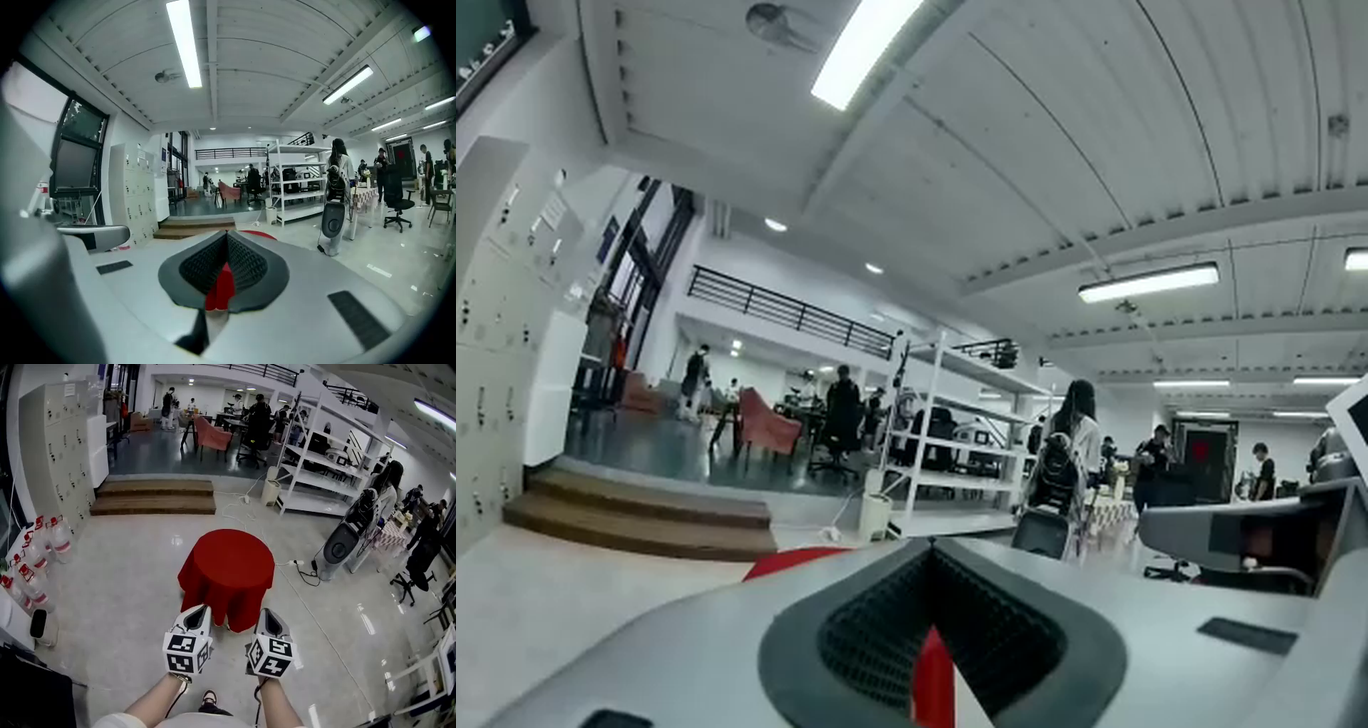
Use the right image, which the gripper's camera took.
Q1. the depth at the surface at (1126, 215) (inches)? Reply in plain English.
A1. From the viewpoint of this photo, the surface at (1126, 215) is 73.1 in away.

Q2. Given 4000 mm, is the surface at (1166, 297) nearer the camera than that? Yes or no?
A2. Yes

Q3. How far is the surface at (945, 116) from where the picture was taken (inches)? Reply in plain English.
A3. From the lens, the surface at (945, 116) is about 61.2 in away.

